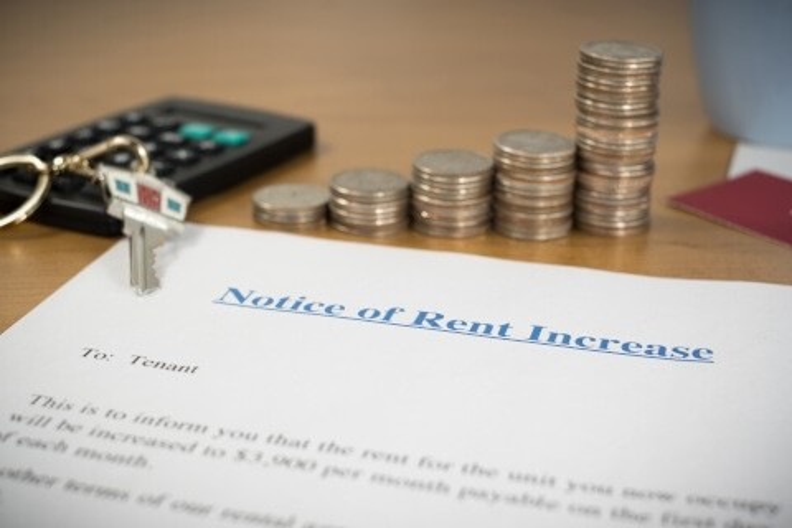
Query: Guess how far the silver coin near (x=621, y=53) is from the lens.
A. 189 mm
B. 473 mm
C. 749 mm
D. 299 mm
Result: B
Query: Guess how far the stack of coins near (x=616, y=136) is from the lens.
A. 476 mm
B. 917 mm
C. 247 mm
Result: A
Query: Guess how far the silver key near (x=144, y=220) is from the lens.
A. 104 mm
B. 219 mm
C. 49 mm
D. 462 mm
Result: D
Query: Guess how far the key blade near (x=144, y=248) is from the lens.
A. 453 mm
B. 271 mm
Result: A
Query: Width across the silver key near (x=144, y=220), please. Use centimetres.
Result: 2.1 cm
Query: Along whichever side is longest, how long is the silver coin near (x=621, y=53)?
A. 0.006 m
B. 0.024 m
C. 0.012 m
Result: B
